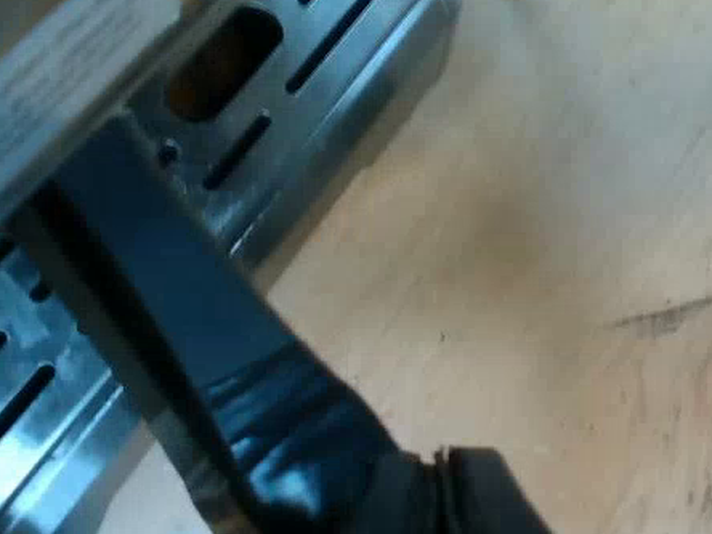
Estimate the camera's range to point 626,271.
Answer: 0.432 m.
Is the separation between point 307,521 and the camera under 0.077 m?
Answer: No.
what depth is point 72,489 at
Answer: 0.267 m.
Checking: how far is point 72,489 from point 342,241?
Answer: 0.157 m.
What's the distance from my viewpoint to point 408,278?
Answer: 0.392 m.
